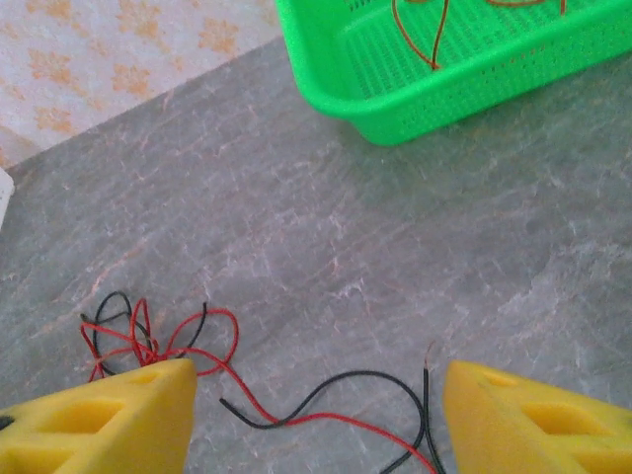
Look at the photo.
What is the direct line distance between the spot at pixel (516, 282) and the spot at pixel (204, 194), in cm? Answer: about 33.1 cm
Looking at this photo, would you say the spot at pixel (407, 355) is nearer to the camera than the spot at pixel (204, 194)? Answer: yes
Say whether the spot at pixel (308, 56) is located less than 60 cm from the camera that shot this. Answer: yes
